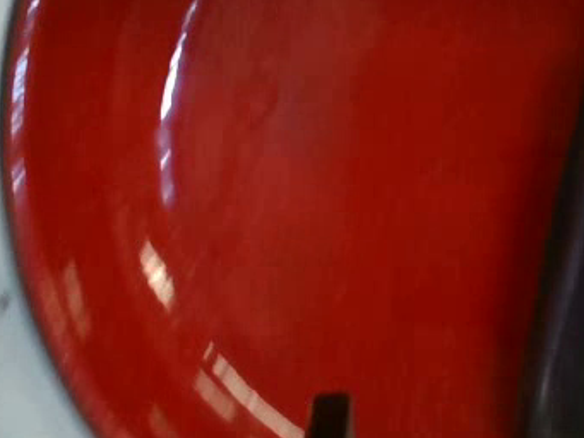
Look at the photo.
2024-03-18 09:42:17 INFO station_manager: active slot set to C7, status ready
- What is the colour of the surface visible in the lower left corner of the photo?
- White or pale grey
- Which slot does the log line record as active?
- The log line records C7 as the active slot.
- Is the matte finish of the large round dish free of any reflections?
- No, the dish has a glossy finish and shows several bright reflections.
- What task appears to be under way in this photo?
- The camera appears to be held close over a dish, but the specific task cannot be determined from this photo.
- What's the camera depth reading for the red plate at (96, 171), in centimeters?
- The depth at the red plate at (96, 171) is 27.7 cm.
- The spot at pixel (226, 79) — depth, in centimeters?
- The distance between the camera and the spot at pixel (226, 79) comes out to 28.4 cm.
